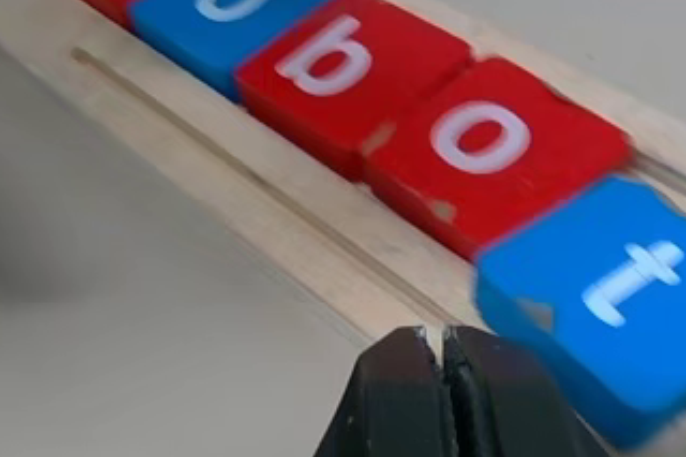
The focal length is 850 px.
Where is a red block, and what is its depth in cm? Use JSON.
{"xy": [494, 151], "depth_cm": 13.2}
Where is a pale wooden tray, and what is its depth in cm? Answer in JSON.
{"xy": [311, 224], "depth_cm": 13.8}
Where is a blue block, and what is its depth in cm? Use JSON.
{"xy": [642, 305], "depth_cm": 11.2}
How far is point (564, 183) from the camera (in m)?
0.126
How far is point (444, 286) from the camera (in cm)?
12.7
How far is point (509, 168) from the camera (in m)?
0.129
